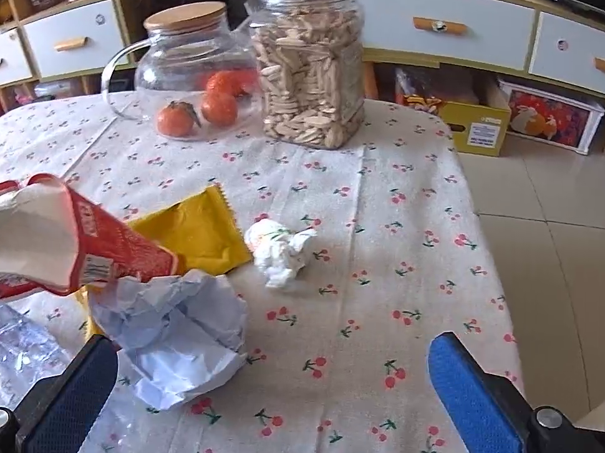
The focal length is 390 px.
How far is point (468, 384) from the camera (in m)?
0.08
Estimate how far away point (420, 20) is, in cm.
71.9
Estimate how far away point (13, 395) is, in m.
0.20
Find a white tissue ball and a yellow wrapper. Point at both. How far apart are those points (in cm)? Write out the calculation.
White tissue ball: at (282, 250), depth ≈ 24.3 cm
Yellow wrapper: at (201, 237), depth ≈ 26.6 cm
Gap across the image ≈ 5.7 cm
Depth gap = 26.6 - 24.3 = 2.3 cm
Total distance = √(gap across the image² + depth gap²) = √(5.7² + 2.3²) = 6.1 cm
